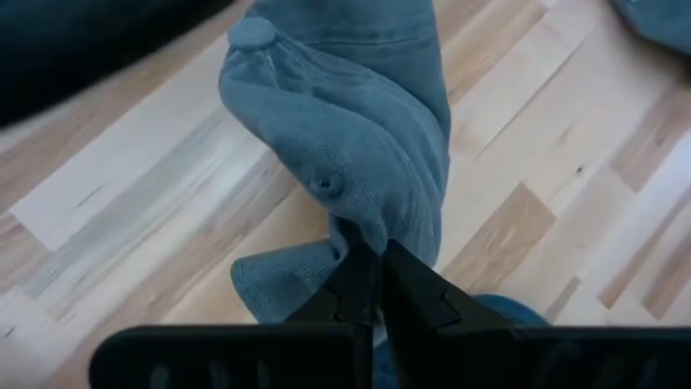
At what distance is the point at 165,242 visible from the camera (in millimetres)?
258

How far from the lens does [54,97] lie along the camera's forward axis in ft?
0.845

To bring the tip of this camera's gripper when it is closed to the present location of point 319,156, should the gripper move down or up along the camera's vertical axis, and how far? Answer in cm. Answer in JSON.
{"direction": "up", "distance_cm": 3.2}

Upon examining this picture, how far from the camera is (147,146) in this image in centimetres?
26.3

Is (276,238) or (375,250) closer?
(375,250)

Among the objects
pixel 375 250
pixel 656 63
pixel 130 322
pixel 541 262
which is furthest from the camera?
pixel 656 63

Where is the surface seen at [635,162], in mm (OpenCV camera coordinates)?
(269, -34, 323)

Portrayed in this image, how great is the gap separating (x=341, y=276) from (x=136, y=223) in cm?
23.5

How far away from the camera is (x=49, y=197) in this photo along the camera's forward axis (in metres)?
0.251

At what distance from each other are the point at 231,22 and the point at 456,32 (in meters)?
0.193

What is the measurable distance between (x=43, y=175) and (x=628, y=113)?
49.9 cm

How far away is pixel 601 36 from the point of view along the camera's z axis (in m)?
0.335

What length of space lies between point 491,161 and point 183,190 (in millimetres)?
252

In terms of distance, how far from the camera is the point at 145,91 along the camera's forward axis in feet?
0.875

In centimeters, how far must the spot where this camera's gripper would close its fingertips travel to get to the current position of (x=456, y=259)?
19.5

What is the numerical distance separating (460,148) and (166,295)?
25.8 centimetres

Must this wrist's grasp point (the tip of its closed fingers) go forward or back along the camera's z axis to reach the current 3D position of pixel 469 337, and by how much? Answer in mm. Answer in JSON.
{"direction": "back", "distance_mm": 63}

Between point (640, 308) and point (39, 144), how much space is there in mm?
503

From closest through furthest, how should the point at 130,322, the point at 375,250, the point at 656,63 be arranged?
the point at 375,250, the point at 130,322, the point at 656,63

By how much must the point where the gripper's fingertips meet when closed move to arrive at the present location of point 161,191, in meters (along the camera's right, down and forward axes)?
(-0.150, -0.024, 0.151)

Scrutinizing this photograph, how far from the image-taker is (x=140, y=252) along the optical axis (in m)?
0.255

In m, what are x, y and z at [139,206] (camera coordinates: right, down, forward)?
(-0.155, 0.006, 0.258)

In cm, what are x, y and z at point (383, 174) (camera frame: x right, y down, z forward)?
(1.2, -0.8, 11.3)

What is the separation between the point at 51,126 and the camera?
255 mm

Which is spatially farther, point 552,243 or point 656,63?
point 656,63

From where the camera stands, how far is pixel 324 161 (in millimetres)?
109

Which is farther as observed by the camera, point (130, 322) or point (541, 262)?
point (541, 262)
